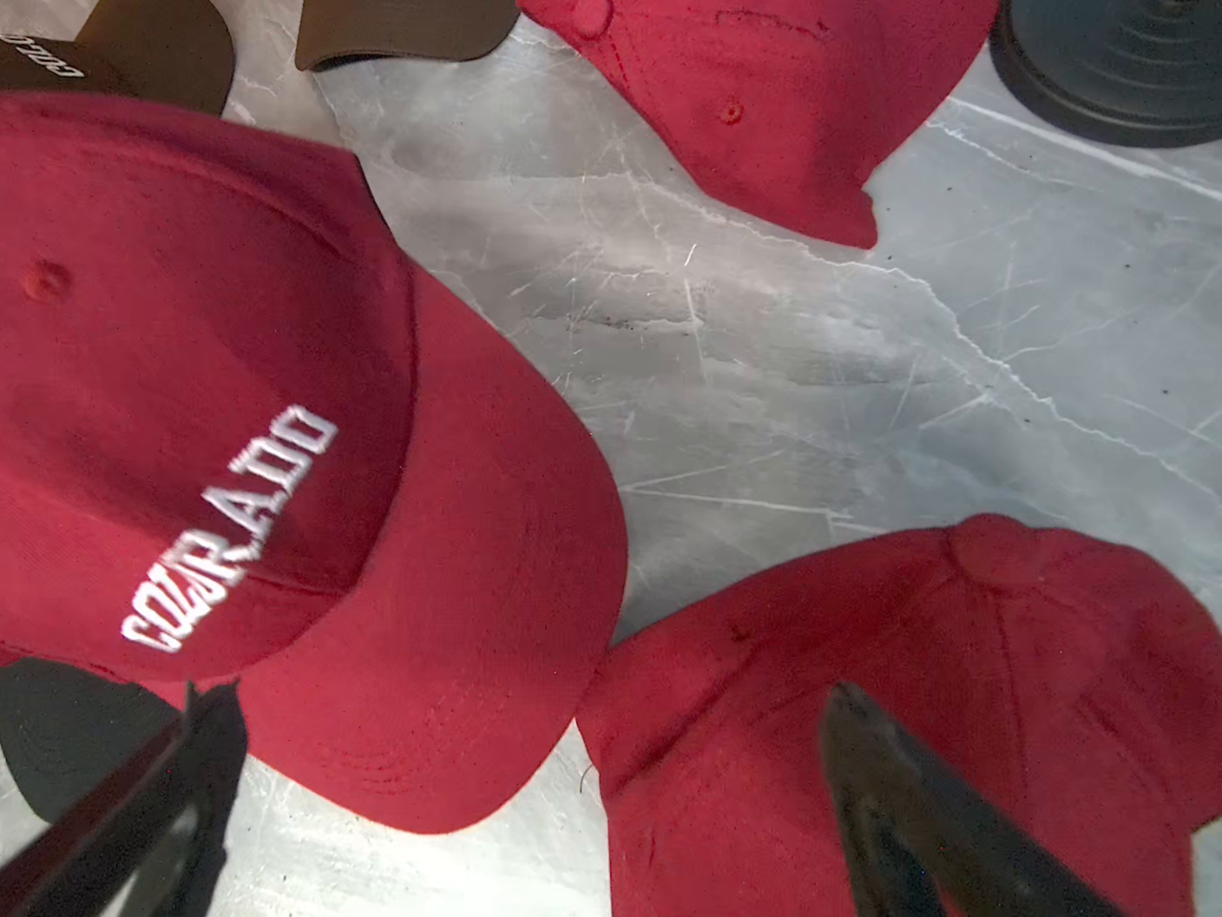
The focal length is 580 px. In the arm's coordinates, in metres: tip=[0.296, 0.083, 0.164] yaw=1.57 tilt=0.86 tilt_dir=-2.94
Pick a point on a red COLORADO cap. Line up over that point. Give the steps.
Red COLORADO cap: at (121, 371)
Spot straight below the gripper: (599, 676)
Error right in the picture ≈ -0.095 m
Error up in the picture ≈ 0.063 m
Picture right, in the arm's axes = (cos(yaw), sin(yaw)) = (cos(1.57), sin(1.57)) = (0.001, 1.000)
Picture up, in the arm's axes = (-sin(yaw), cos(yaw)) = (-1.000, 0.001)
Move = error right * picture right + error up * picture up = -0.095 * (0.001, 1.000) + 0.063 * (-1.000, 0.001) = (-0.063, -0.095) m
Goal = tip + move = (0.296, 0.083) + (-0.063, -0.095) = (0.233, -0.012) m
Length of the move = sqrt((-0.063)^2 + (-0.095)^2) = 0.114 m
Lined up already (within 0.02 m)? 0.114 >= 0.02, so no
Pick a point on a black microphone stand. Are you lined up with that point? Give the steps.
Black microphone stand: at (1158, 28)
Spot straight below the gripper: (599, 676)
Error right in the picture ≈ 0.241 m
Error up in the picture ≈ 0.235 m
Picture right, in the arm's axes = (cos(yaw), sin(yaw)) = (cos(1.57), sin(1.57)) = (0.001, 1.000)
Picture up, in the arm's axes = (-sin(yaw), cos(yaw)) = (-1.000, 0.001)
Move = error right * picture right + error up * picture up = 0.241 * (0.001, 1.000) + 0.235 * (-1.000, 0.001) = (-0.235, 0.241) m
Goal = tip + move = (0.296, 0.083) + (-0.235, 0.241) = (0.061, 0.324) m
Length of the move = sqrt((-0.235)^2 + 0.241^2) = 0.337 m
Lined up (within 0.02 m)? 0.337 >= 0.02, so no
